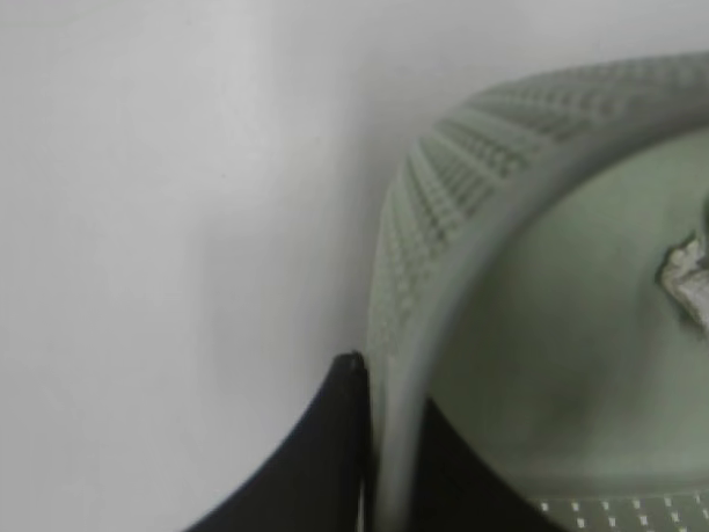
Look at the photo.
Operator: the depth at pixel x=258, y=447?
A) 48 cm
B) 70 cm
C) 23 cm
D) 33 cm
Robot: C)
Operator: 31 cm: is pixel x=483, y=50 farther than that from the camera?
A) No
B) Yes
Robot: A)
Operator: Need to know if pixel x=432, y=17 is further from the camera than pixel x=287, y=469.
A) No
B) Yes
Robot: B)
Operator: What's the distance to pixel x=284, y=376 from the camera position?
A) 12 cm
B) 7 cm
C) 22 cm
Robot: C)
